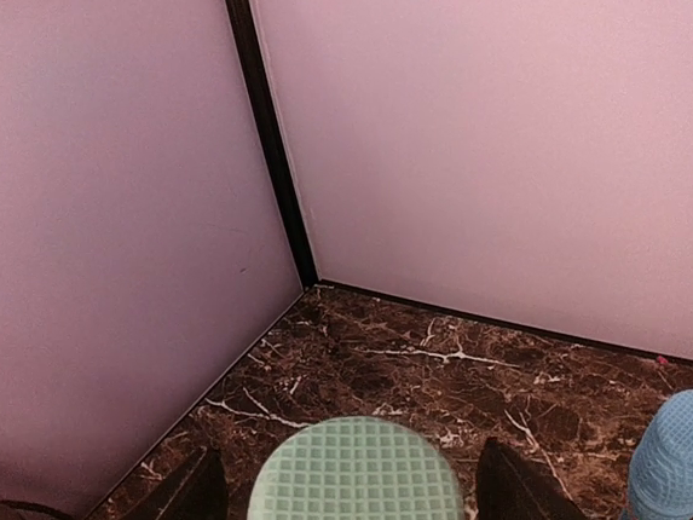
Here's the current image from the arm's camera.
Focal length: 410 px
Is the spot at pixel (442, 368) nearer the camera than the spot at pixel (514, 78), or is it the reverse?
spot at pixel (514, 78)
Is the spot at pixel (600, 6) nearer the camera than the spot at pixel (340, 508), or is it the reverse?
spot at pixel (340, 508)
Is the spot at pixel (184, 3) nearer the camera than the spot at pixel (78, 88), or is it the reverse?
spot at pixel (78, 88)
Quick one: depth of the spot at pixel (240, 259)? Measure in cm. Leave out the unit.
77.2
Estimate the true distance between the spot at pixel (514, 78) and the spot at pixel (240, 259). Measure in cm. Leave out the unit.
56.7
